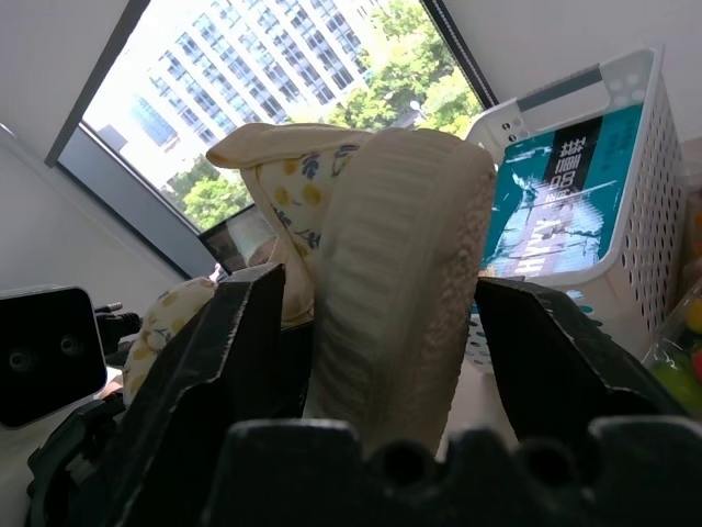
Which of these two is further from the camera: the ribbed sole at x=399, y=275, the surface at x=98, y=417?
Comparing the ribbed sole at x=399, y=275 with the surface at x=98, y=417, the object at greater depth is the surface at x=98, y=417.

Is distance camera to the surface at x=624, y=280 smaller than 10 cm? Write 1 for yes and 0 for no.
0

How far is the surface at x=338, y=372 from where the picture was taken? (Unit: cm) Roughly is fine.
Judging by eye, the surface at x=338, y=372 is 9 cm from the camera.

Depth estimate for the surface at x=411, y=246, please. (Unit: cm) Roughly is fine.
From the lens, the surface at x=411, y=246 is about 8 cm away.

